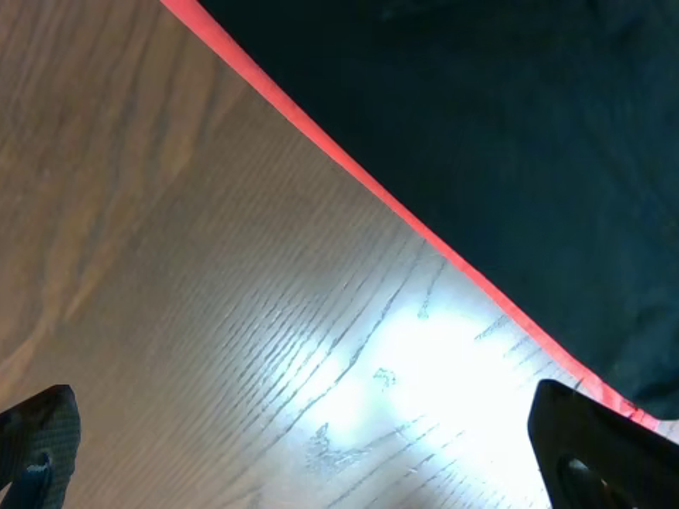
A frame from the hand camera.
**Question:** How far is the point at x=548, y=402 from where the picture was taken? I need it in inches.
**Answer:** Looks like 3.7 inches.

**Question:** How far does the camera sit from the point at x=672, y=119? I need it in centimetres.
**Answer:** 28.1 centimetres or so.

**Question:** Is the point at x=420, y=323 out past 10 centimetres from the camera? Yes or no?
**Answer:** Yes

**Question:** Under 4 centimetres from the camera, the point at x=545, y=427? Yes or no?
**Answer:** No

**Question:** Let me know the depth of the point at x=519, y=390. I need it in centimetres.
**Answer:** Somewhere near 32.9 centimetres.

